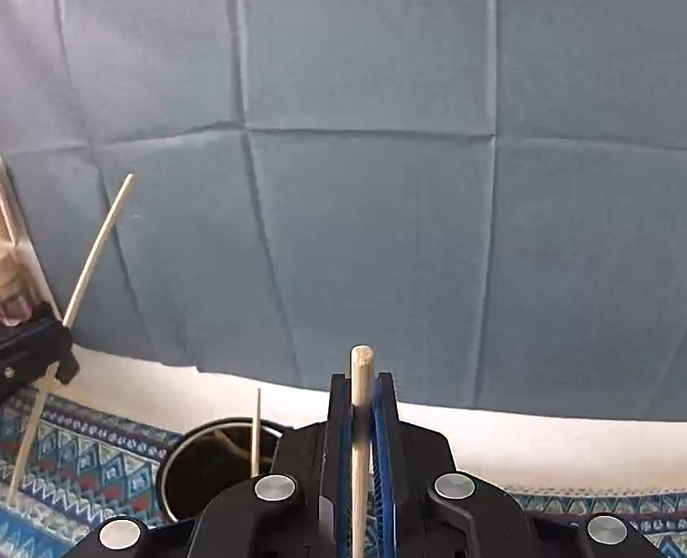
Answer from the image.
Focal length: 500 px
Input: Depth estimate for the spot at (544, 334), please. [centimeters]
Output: 44.2 centimeters
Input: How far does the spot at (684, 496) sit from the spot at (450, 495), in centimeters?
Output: 49.6 centimeters
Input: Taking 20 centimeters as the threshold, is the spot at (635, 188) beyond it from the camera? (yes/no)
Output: Yes
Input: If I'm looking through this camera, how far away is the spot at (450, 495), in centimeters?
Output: 7.3 centimeters
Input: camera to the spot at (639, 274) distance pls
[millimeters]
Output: 382 millimeters
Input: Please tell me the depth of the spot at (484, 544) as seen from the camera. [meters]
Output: 0.062 meters
